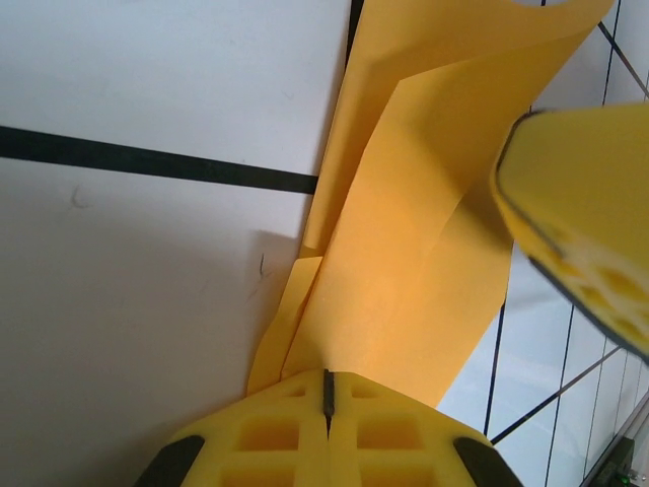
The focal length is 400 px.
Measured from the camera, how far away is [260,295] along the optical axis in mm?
81

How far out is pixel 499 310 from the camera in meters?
0.162

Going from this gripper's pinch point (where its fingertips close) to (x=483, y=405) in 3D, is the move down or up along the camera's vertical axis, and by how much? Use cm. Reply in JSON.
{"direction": "down", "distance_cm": 3.1}

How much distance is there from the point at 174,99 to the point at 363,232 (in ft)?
0.164

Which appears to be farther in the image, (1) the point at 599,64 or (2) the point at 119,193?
(1) the point at 599,64

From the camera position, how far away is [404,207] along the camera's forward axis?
0.104 metres

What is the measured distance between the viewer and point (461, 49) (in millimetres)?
112

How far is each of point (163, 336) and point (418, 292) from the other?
7.4cm

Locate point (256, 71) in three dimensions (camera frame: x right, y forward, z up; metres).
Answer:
(-0.012, 0.074, 0.032)

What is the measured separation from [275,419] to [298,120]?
5.8 cm

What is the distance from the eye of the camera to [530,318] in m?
0.187

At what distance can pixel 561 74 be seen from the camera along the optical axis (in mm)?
174

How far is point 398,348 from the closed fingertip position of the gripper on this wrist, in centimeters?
3.0

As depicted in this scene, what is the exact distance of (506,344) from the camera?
0.171 m

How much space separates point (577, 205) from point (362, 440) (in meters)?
0.055

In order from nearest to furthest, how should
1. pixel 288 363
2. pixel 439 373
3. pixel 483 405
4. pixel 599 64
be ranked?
pixel 288 363, pixel 439 373, pixel 483 405, pixel 599 64

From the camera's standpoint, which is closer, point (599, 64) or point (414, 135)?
point (414, 135)

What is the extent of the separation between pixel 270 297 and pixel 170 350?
2.2 centimetres

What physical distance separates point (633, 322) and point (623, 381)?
393mm

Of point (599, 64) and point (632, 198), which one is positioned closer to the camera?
point (632, 198)

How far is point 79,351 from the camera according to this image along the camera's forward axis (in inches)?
2.37

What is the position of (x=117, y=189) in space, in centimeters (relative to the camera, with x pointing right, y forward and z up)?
(-3.1, 6.1, 0.9)

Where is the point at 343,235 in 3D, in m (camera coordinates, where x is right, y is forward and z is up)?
(0.005, 0.091, 0.002)

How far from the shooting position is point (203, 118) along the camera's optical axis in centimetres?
6.8

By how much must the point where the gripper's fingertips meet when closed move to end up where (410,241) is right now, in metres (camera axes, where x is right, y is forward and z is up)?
(0.022, 0.015, 0.035)

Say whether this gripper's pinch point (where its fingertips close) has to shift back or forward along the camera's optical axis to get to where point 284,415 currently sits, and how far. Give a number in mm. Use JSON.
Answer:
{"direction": "back", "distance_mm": 22}

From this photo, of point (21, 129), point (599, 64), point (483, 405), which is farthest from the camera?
point (599, 64)
